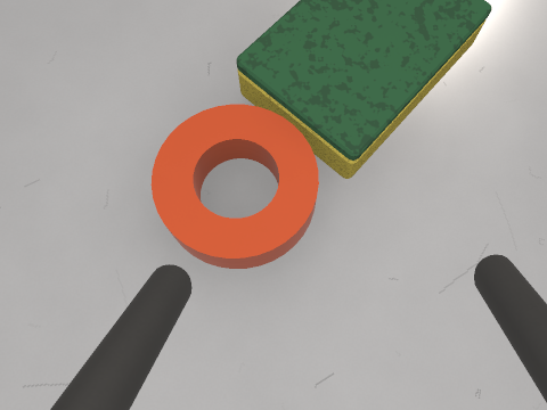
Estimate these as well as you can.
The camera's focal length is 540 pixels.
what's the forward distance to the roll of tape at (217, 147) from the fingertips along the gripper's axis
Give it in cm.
7.2

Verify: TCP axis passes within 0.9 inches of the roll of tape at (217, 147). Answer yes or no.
no

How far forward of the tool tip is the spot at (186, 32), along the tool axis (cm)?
12.0

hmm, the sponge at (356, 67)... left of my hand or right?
right

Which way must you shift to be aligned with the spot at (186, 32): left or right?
left

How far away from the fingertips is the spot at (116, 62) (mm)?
152

